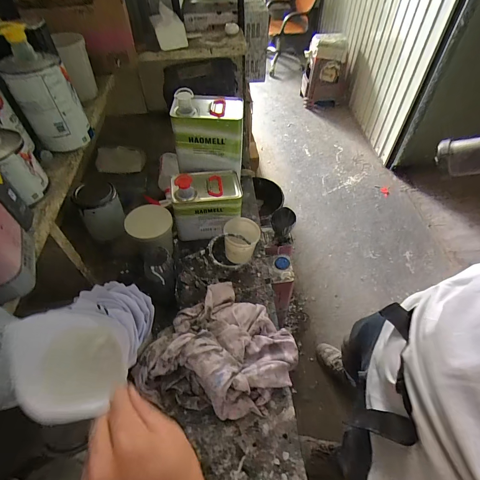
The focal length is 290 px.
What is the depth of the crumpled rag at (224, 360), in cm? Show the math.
Edge pixels: (252, 303), (159, 405)
True size ≈ 27.6 cm
Size in pixels = √((252 − 159)² + (405 − 303)²) = 138 px
Depth = focal length × true size ÷ size in pixels = 290 × 27.6 ÷ 138 = 58.0 cm
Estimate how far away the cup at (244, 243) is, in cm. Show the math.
Edge pixels: (238, 216), (238, 264)
True size ≈ 12.7 cm
Size in pixels = 264 − 216 = 48 px
Depth = focal length × true size ÷ size in pixels = 290 × 12.7 ÷ 48 = 76.7 cm
